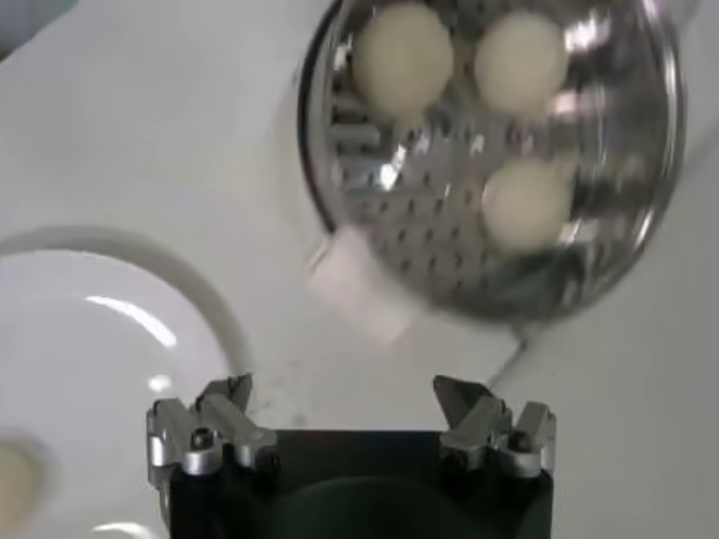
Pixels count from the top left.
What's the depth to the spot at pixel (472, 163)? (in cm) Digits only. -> 41.3
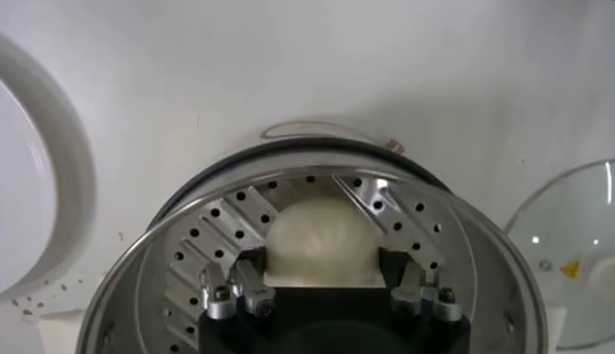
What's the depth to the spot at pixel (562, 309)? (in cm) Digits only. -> 25.9
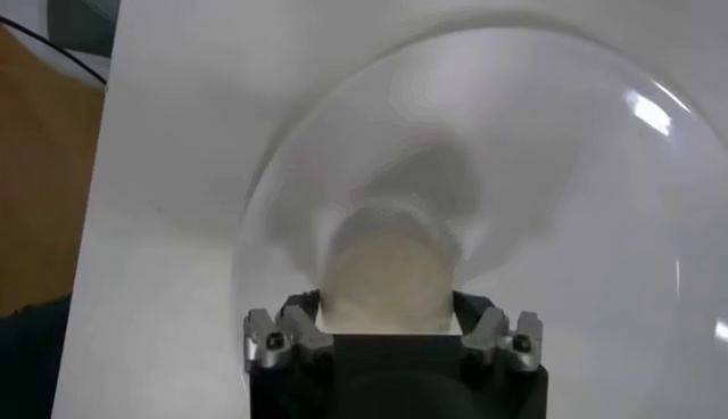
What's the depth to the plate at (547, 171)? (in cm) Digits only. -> 23.7
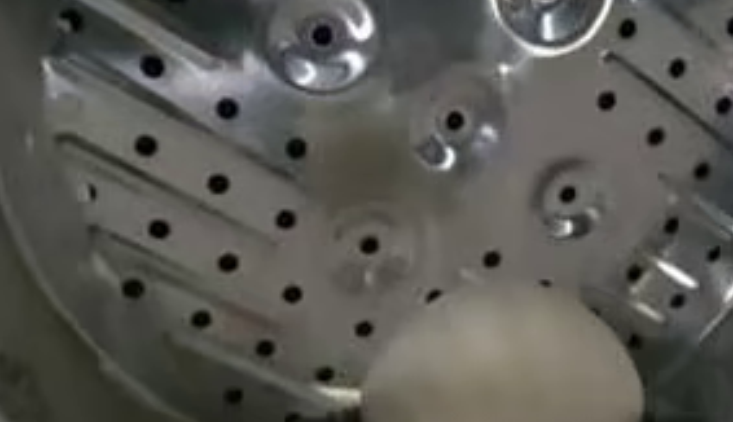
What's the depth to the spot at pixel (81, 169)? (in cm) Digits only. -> 27.1
